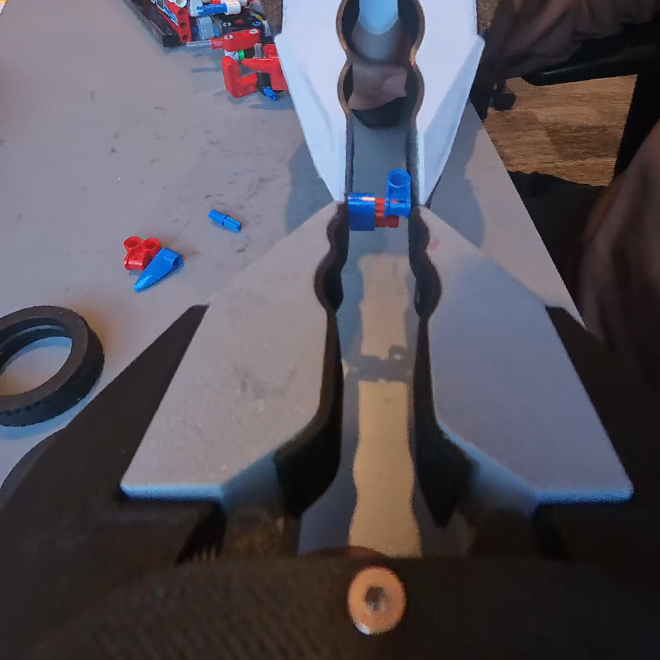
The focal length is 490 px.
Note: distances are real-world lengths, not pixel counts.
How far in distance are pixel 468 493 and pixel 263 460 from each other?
0.03m

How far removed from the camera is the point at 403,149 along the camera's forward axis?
266mm

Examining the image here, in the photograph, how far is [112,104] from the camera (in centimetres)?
29.1

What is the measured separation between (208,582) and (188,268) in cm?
18.4

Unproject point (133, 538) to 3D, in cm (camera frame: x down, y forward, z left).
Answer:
(2.4, 6.6, 2.3)

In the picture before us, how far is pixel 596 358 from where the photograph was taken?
8.0 centimetres

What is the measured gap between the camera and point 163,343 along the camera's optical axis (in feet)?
0.30

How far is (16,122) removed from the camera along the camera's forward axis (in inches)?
11.11

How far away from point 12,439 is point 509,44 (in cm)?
32.7

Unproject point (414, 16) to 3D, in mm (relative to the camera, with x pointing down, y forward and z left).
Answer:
(-113, 159, -31)

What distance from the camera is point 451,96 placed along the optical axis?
14.7 centimetres

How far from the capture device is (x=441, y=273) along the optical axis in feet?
0.33

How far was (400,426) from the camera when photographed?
0.19 meters

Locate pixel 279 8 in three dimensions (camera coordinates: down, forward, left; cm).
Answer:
(-11.1, 15.6, 1.7)

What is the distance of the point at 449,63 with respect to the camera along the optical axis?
0.482ft
